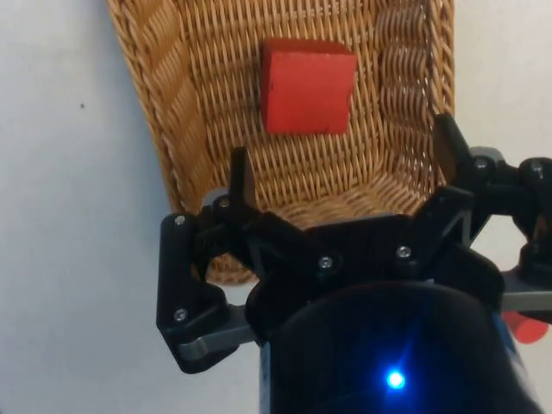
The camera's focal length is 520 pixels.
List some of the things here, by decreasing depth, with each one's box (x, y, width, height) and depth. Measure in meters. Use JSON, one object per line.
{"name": "red cylinder", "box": [502, 312, 47, 32], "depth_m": 0.433}
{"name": "brown wicker basket", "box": [109, 0, 345, 228], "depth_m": 0.354}
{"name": "red cube", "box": [261, 39, 96, 95], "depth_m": 0.320}

